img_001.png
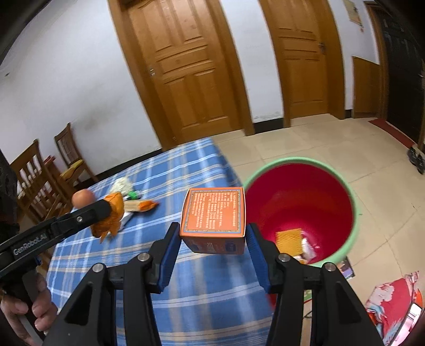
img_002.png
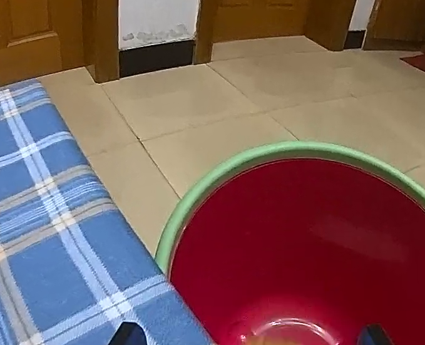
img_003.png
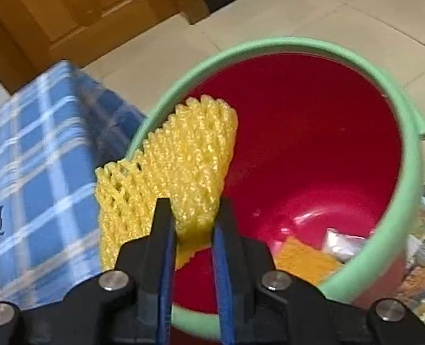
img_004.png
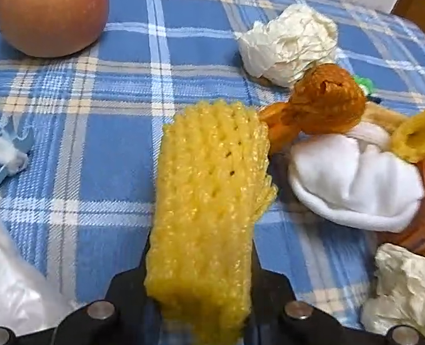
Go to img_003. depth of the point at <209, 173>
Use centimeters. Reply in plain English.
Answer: Its depth is about 12.7 cm.
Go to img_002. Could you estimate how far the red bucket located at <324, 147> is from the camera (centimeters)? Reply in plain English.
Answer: 30.9 cm.
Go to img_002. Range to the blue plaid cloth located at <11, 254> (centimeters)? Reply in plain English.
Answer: 19.7 cm from the camera.
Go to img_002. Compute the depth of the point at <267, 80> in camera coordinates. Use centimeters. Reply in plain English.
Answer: Around 168.5 cm.
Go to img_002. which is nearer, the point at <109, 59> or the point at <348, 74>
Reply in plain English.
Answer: That's the point at <109, 59>.
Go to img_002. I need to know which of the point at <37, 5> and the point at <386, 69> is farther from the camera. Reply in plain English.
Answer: The point at <386, 69> sits farther back.
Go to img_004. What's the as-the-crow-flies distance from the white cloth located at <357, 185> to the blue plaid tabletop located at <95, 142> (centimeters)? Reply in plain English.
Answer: Roughly 12.7 cm in a straight line.
